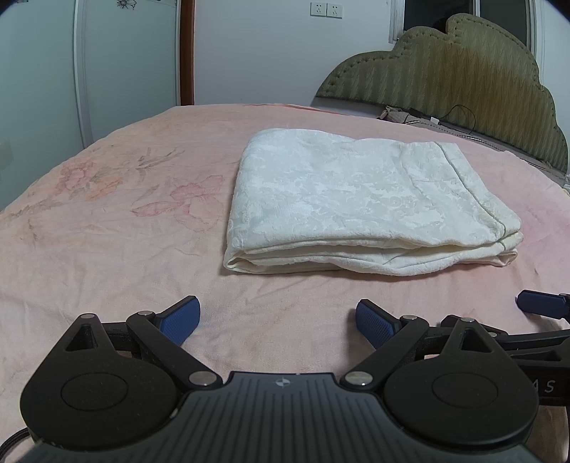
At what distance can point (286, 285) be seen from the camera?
0.158 m

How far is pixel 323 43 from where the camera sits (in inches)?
44.39

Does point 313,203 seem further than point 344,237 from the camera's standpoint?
Yes

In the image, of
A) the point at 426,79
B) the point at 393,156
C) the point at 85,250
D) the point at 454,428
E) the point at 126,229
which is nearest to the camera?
the point at 454,428

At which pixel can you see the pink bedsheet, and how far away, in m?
[107,249], 0.166 m

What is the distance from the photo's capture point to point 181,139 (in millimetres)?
367

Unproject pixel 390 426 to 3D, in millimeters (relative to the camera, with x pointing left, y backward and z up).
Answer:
(-23, -43, -40)

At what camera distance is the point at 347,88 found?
1.224 meters

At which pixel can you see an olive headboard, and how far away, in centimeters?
[463, 89], 108.2 centimeters

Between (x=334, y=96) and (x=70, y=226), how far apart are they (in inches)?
55.31

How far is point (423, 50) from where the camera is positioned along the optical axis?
3.315 feet

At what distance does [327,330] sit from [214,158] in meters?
0.254

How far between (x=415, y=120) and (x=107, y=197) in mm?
1215

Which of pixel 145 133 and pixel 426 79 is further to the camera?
pixel 426 79

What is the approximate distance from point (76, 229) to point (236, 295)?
0.522 ft

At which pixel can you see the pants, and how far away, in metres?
(356, 199), 0.203 metres

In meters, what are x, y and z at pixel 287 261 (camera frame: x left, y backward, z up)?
(-0.003, -0.153, -0.012)

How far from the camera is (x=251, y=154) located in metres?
0.233

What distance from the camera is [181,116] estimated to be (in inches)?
19.86

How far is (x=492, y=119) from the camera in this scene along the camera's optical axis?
3.734ft
